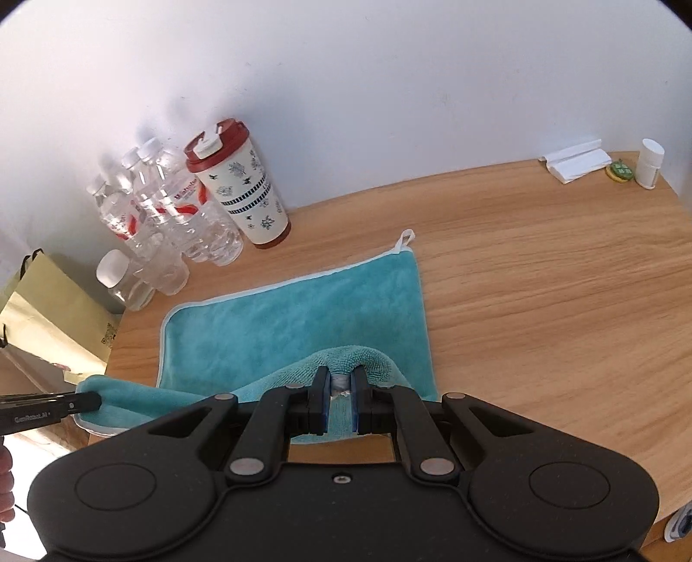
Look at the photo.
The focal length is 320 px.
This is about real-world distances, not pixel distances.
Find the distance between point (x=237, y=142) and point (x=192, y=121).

0.099 m

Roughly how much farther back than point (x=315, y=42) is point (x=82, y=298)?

0.174 m

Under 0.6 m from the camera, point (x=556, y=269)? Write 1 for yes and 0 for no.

1

